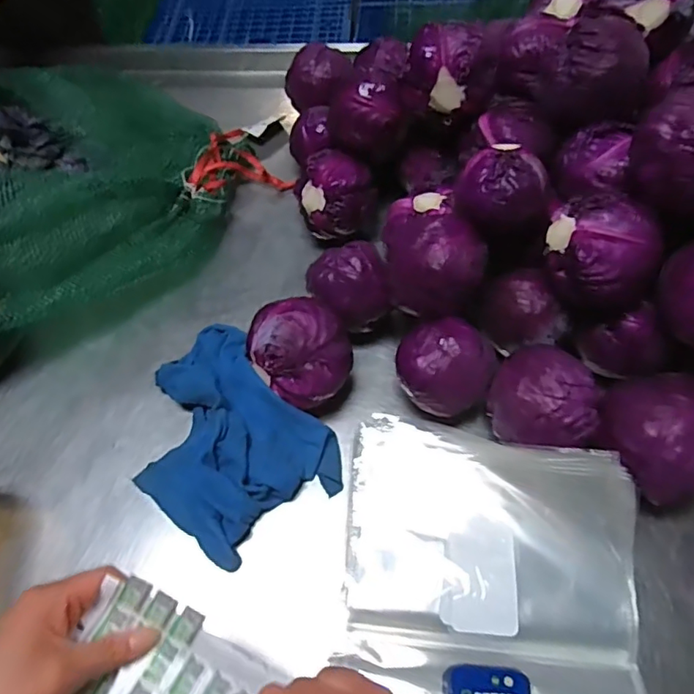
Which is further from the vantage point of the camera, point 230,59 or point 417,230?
point 230,59

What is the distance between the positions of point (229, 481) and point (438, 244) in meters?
0.324

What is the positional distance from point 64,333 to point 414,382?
47.0cm

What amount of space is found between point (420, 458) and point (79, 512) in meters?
0.382

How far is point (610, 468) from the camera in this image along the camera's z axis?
532 millimetres

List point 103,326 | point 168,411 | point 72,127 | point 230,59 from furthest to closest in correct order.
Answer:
point 230,59, point 72,127, point 103,326, point 168,411

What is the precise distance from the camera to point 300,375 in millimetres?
576

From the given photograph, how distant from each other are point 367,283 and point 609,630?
1.352ft

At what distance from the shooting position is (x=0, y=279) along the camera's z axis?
0.714 m

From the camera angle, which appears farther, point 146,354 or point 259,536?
point 146,354

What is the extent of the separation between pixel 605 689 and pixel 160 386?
0.551 metres

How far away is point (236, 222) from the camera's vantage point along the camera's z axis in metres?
0.837

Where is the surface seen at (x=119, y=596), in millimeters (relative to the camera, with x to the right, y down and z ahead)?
(-150, 164, 367)

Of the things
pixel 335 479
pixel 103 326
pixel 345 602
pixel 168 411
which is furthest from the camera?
pixel 103 326

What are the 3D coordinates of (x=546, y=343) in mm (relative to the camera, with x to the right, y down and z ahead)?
(213, -4, 598)

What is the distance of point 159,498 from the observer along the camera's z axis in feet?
2.000

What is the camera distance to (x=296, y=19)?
2428 mm

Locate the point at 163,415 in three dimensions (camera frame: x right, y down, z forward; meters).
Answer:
(-0.223, 0.083, 0.677)

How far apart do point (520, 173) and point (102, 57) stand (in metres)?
0.950

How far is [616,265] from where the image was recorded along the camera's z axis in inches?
21.24

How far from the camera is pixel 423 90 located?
0.631 m

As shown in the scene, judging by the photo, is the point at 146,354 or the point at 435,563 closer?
the point at 435,563

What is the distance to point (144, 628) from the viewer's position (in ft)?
1.206
